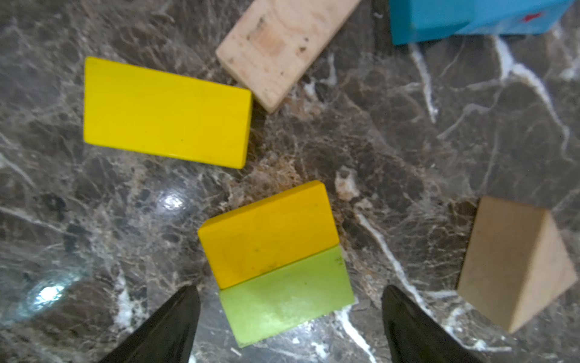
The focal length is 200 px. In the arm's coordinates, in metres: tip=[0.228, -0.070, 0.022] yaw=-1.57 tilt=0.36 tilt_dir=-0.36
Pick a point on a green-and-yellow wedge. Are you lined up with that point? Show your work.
Green-and-yellow wedge: pixel (275, 267)
Going straight down, the gripper lands at: (287, 294)
Error right in the picture: about -0.005 m
Error up in the picture: about 0.013 m
Picture right, in the arm's axes = (cos(yaw), sin(yaw)) = (cos(-1.57), sin(-1.57)) = (0.001, -1.000)
Picture up, in the arm's axes = (-sin(yaw), cos(yaw)) = (1.000, 0.001)
Move = error right * picture right + error up * picture up = -0.005 * (0.001, -1.000) + 0.013 * (1.000, 0.001) = (0.013, 0.005) m
Target = tip + move = (0.228, -0.070) + (0.013, 0.005) = (0.241, -0.065) m
Distance to move = sqrt(0.013^2 + 0.005^2) = 0.014 m
Lined up (within 0.02 m)? 0.014 < 0.02, so yes
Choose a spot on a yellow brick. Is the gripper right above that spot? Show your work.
Yellow brick: pixel (166, 112)
Going straight down, the gripper lands at: (287, 294)
Error right in the picture: about -0.048 m
Error up in the picture: about 0.077 m
Picture right, in the arm's axes = (cos(yaw), sin(yaw)) = (cos(-1.57), sin(-1.57)) = (0.001, -1.000)
Picture up, in the arm's axes = (-sin(yaw), cos(yaw)) = (1.000, 0.001)
Move = error right * picture right + error up * picture up = -0.048 * (0.001, -1.000) + 0.077 * (1.000, 0.001) = (0.077, 0.048) m
Target = tip + move = (0.228, -0.070) + (0.077, 0.048) = (0.305, -0.022) m
Distance to move = sqrt(0.077^2 + 0.048^2) = 0.091 m
Lined up (within 0.02 m)? 0.091 >= 0.02, so no
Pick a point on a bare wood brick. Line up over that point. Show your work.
Bare wood brick: pixel (279, 44)
Going straight down, the gripper lands at: (287, 294)
Error right in the picture: about -0.004 m
Error up in the picture: about 0.102 m
Picture right, in the arm's axes = (cos(yaw), sin(yaw)) = (cos(-1.57), sin(-1.57)) = (0.001, -1.000)
Picture up, in the arm's axes = (-sin(yaw), cos(yaw)) = (1.000, 0.001)
Move = error right * picture right + error up * picture up = -0.004 * (0.001, -1.000) + 0.102 * (1.000, 0.001) = (0.102, 0.004) m
Target = tip + move = (0.228, -0.070) + (0.102, 0.004) = (0.330, -0.066) m
Distance to move = sqrt(0.102^2 + 0.004^2) = 0.102 m
Already lined up (within 0.02 m)? 0.102 >= 0.02, so no
